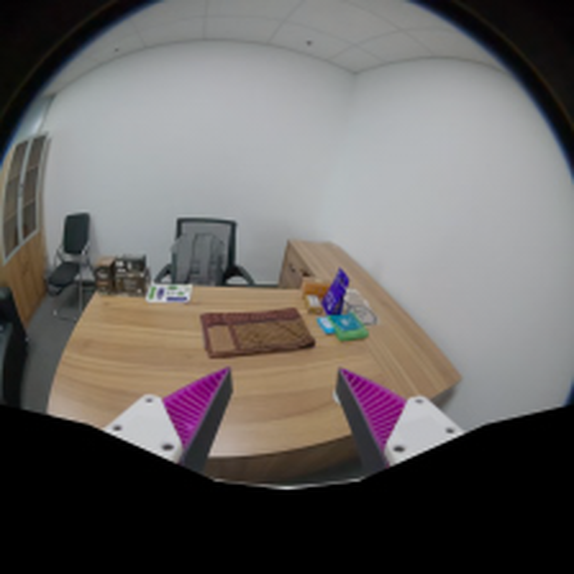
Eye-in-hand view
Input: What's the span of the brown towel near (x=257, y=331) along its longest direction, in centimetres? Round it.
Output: 37 centimetres
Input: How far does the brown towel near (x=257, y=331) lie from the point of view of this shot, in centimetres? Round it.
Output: 75 centimetres
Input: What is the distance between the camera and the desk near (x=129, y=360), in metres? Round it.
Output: 0.52 metres
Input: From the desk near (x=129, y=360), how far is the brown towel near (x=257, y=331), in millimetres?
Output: 444 millimetres
